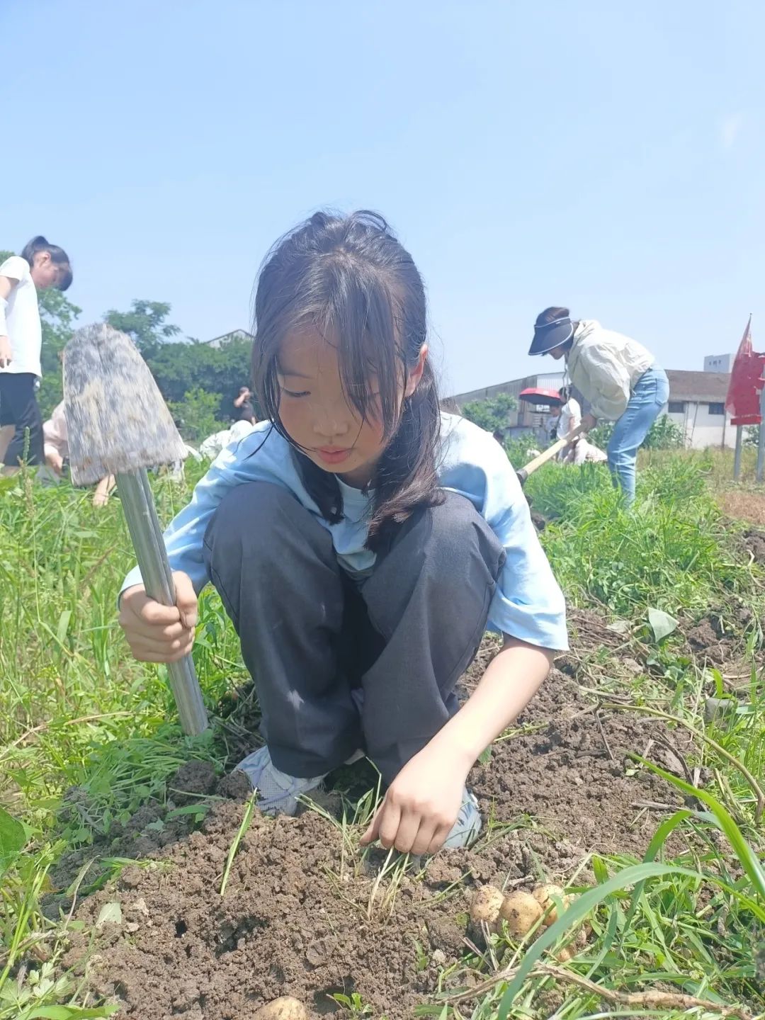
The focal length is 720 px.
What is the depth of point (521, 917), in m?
1.018
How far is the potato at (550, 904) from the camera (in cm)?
106.2
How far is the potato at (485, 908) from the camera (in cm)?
106.2
